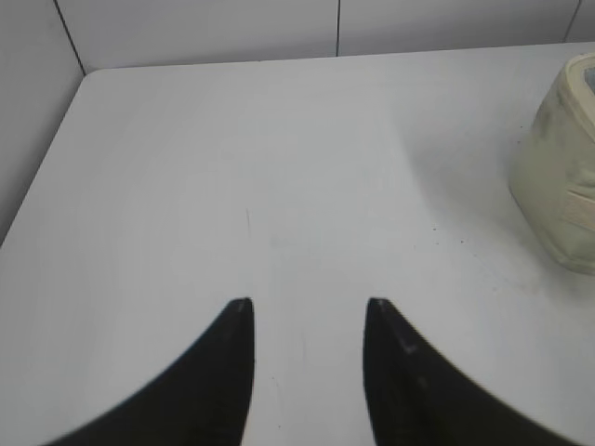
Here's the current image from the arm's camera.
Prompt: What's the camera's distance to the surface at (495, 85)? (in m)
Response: 0.624 m.

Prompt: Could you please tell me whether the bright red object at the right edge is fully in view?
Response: The object at the right edge is beige rather than bright red, and it is only partly in view.

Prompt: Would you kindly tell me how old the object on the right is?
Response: Sorry, the photo can't show its age.

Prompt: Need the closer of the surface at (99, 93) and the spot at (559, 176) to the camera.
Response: The spot at (559, 176).

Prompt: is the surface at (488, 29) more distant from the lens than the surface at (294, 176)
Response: Yes.

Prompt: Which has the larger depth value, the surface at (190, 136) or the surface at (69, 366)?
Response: The surface at (190, 136).

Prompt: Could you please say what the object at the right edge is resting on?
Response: On the white surface.

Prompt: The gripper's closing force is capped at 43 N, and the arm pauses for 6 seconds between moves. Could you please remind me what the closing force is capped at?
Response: The closing force is capped at 43 N.

